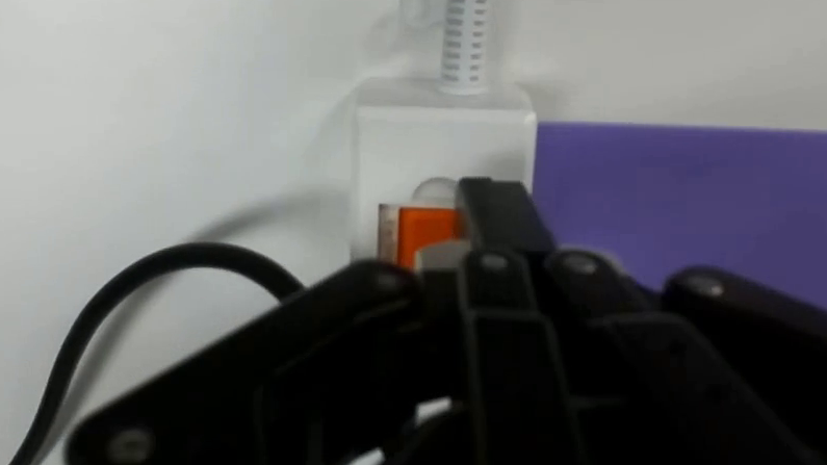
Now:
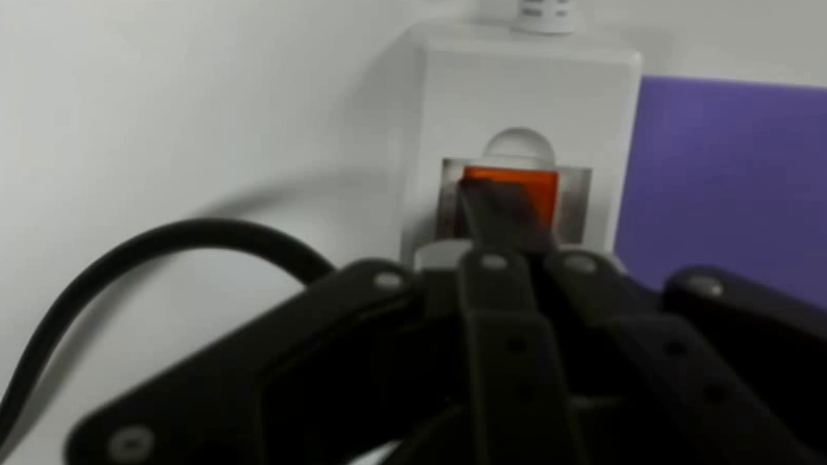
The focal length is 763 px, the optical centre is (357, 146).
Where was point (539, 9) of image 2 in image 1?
[456, 75]
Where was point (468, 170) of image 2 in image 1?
[402, 209]
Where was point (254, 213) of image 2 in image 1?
[234, 238]
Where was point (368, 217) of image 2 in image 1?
[326, 243]
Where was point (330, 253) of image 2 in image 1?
[298, 272]
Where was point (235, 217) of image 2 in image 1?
[220, 241]
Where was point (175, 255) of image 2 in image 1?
[175, 273]
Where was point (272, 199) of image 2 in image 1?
[248, 225]
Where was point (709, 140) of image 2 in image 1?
[608, 170]
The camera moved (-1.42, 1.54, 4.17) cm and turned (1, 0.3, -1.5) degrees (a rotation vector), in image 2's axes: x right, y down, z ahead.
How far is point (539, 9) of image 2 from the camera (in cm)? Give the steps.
In image 1: (456, 75)
Lens distortion: small
Corrected for the turn = (456, 75) rotated by (-1, -0.3, 1.5) degrees = (453, 91)
Disparity in x = 453 - 539 = -86 px
Pixels from centre = 453 - 357 = 96 px
Depth = (focal length × move right - pixels from centre × move ahead) / disparity = (763 × (-1.42) - 96 × 4.17) / (-86) = (-1083.46 - 400.32) / (-86) = -1483.78 / (-86) = 17.3 cm
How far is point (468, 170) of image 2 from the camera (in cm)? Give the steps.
In image 1: (402, 209)
Lens distortion: small
Corrected for the turn = (402, 209) rotated by (-1, -0.3, 1.5) degrees = (396, 224)
Disparity in x = 396 - 468 = -72 px
Pixels from centre = 396 - 357 = 39 px
Depth = (focal length × move right - pixels from centre × move ahead) / disparity = (763 × (-1.42) - 39 × 4.17) / (-72) = (-1083.46 - 162.63) / (-72) = -1246.09 / (-72) = 17.3 cm
